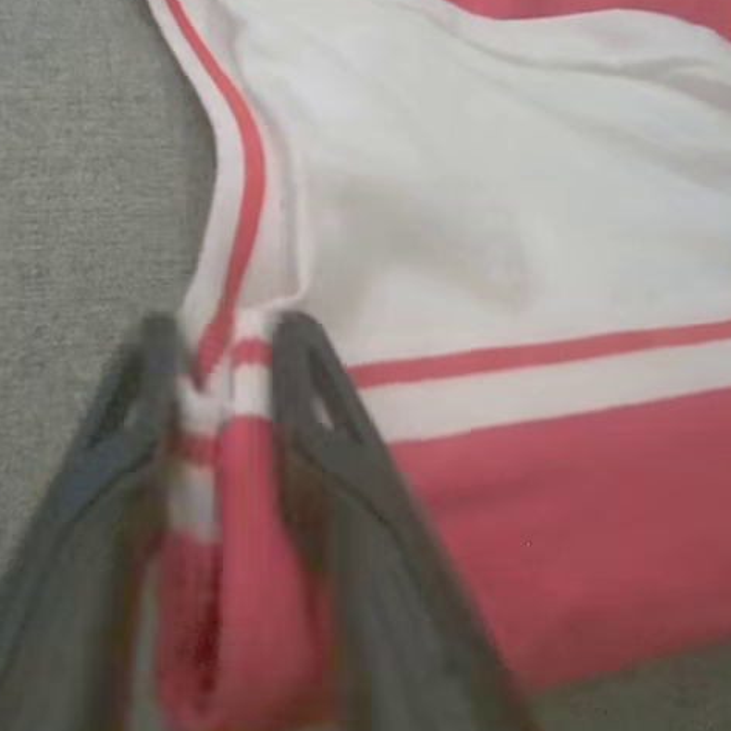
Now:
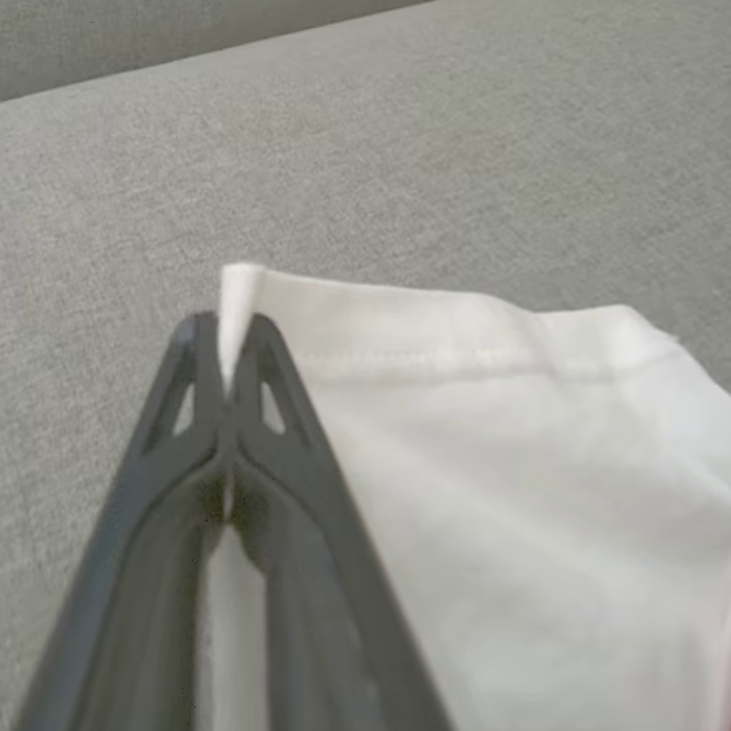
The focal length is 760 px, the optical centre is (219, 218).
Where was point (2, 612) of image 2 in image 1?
out of view
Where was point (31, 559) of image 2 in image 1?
out of view
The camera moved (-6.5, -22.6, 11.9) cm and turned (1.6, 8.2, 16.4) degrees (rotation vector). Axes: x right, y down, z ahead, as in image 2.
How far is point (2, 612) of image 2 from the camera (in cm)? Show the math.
Match in image 1: out of view, so can't triangulate
Estimated depth ≈ 15.1 cm
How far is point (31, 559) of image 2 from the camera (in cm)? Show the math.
Match in image 1: out of view, so can't triangulate
Estimated depth ≈ 15.7 cm
